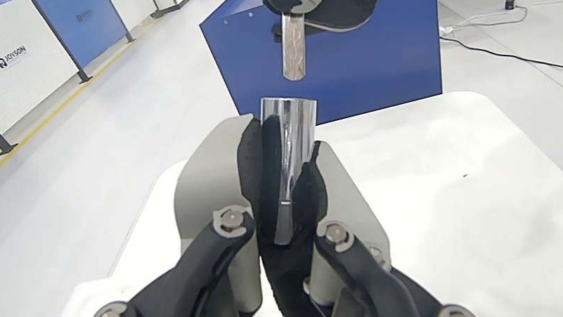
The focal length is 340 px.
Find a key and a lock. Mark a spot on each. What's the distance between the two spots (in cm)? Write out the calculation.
Key: pixel (293, 49), depth: about 11.7 cm
Lock: pixel (285, 119), depth: about 11.5 cm
Difference across the image: about 2.5 cm
Depth difference = 11.7 - 11.5 = 0.2 cm
Distance = sqrt(difference across the image^2 + depth difference^2) = sqrt(2.5^2 + 0.2^2) = 2.5 cm
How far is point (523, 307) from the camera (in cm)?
28.3
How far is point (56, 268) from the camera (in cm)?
147.4
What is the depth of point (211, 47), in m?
0.638
